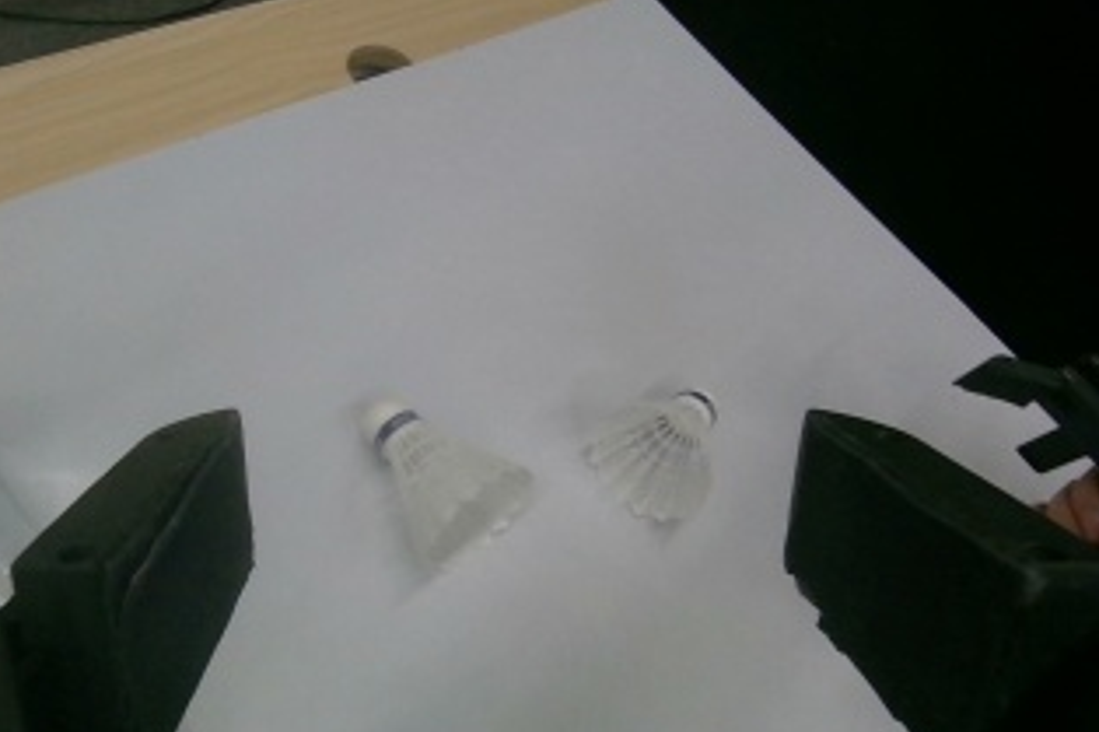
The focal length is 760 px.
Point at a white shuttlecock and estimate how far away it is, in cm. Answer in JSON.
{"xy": [463, 488], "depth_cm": 31.1}
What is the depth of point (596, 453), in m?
0.401
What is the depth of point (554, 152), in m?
0.495
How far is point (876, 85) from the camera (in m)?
0.685
